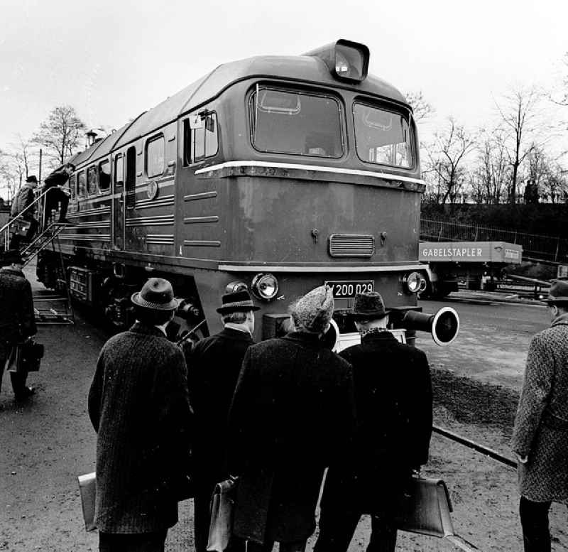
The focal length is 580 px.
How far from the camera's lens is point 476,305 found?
57.2ft

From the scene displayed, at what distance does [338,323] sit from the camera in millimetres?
6441

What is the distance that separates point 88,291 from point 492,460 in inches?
342

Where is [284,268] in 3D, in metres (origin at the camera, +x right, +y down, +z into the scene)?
(0.00, -0.08, 6.08)

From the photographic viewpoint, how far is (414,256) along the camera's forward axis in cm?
729

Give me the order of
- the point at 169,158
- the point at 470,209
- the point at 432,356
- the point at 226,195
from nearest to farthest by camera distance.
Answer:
the point at 226,195, the point at 169,158, the point at 432,356, the point at 470,209

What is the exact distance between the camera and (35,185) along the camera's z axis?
42.4 feet

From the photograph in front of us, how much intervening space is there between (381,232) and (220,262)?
2.03m

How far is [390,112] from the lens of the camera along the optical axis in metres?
7.19

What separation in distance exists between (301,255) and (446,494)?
3454 millimetres

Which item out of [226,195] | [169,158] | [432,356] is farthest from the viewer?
[432,356]

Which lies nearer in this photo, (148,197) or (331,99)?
(331,99)

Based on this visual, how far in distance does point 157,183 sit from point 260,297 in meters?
2.70

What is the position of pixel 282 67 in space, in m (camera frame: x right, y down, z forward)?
(-0.02, -2.27, 6.34)

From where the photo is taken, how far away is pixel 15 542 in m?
3.81

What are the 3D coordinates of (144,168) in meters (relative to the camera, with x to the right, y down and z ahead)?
(-2.00, -1.54, 8.33)

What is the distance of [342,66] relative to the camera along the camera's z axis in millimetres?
6594

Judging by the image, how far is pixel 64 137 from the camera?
130ft

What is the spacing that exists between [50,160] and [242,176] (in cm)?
3955

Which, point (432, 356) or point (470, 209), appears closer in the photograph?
point (432, 356)

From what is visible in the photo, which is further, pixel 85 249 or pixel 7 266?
pixel 85 249

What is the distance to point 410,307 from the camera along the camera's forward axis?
7.04m

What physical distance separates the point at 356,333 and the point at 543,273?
78.5 ft
